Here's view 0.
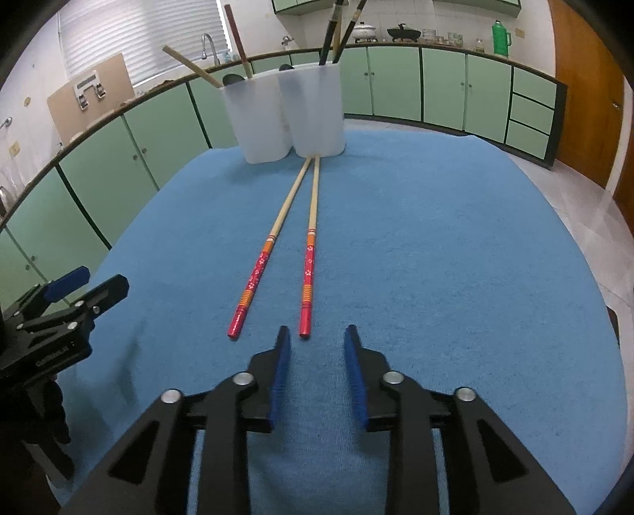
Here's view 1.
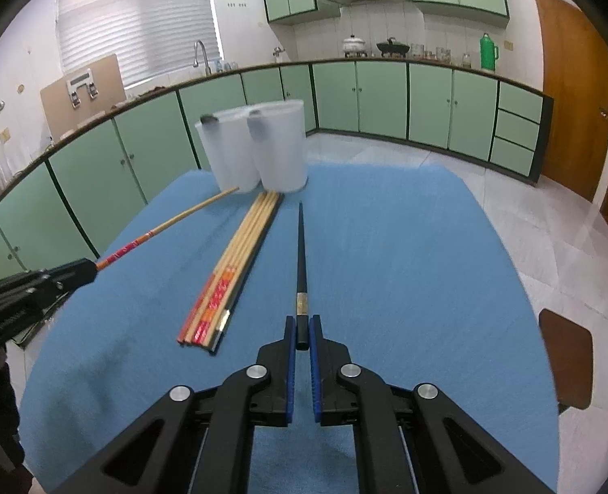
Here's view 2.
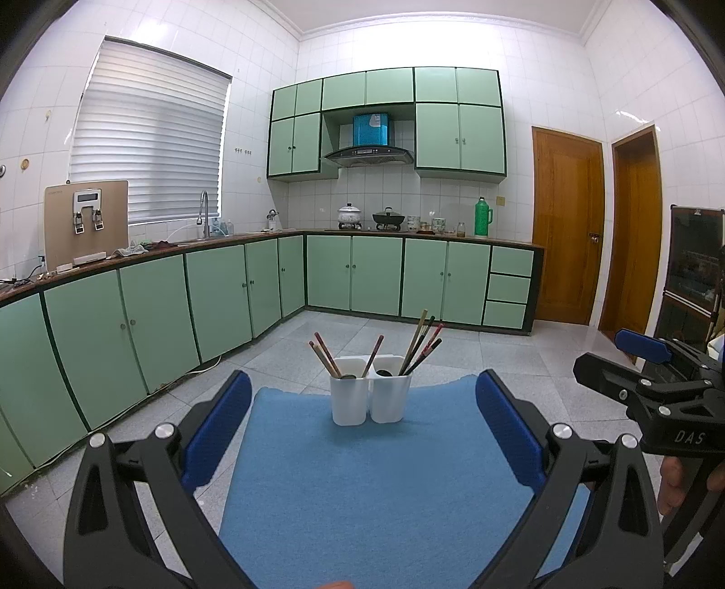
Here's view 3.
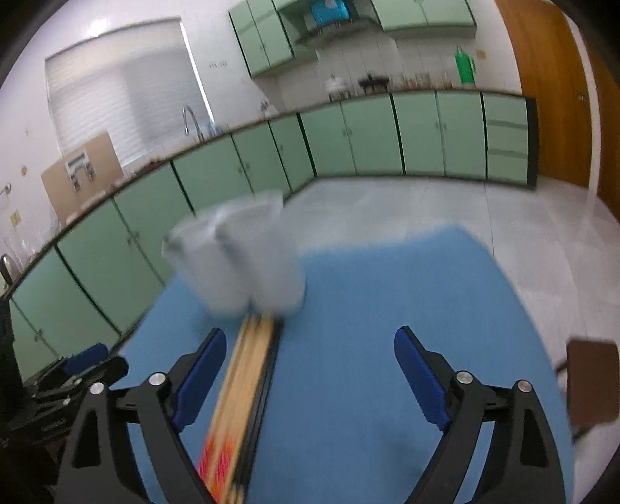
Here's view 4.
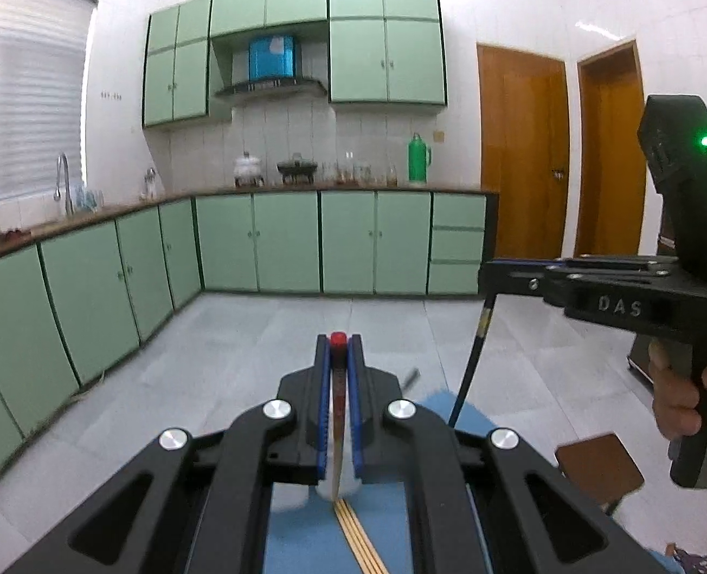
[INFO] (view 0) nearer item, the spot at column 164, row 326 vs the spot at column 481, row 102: The spot at column 164, row 326.
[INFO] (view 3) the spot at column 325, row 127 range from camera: 198.4cm.
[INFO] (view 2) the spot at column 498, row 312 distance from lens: 219.1cm.
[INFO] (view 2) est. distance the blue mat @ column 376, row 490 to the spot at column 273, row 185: 306.4cm.
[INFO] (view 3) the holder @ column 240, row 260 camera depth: 23.5cm.
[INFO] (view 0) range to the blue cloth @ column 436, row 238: 17.0cm.
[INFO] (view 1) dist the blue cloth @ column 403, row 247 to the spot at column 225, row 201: 26.5cm.
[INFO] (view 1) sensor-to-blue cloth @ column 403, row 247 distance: 24.3cm.
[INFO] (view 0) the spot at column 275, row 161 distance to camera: 30.6cm.
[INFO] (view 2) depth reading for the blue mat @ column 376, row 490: 35.7cm.
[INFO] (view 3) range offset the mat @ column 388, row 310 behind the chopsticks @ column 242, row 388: 4.0cm.
